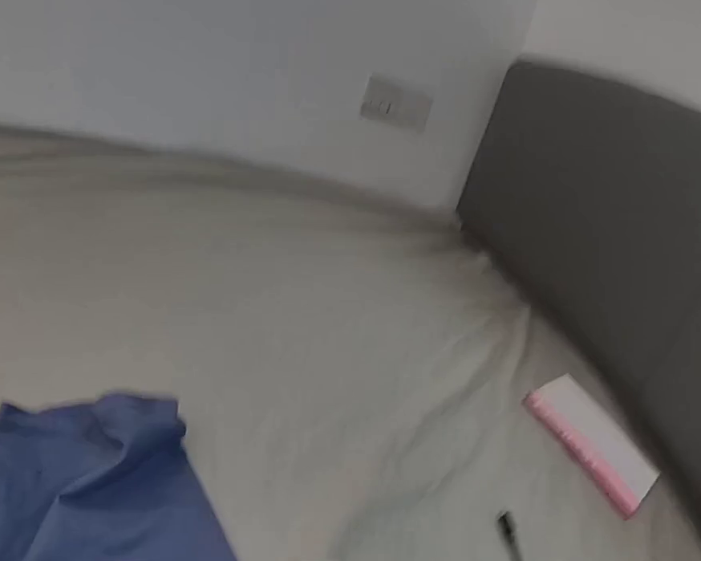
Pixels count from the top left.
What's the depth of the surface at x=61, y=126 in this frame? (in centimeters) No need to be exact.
about 92 centimeters
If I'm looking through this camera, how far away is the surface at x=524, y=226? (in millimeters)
about 994 millimeters
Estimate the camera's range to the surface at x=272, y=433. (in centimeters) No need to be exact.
about 36 centimeters
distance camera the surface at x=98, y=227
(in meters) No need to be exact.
about 0.57 meters
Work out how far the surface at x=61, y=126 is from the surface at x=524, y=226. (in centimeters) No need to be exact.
about 109 centimeters
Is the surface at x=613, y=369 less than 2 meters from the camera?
yes
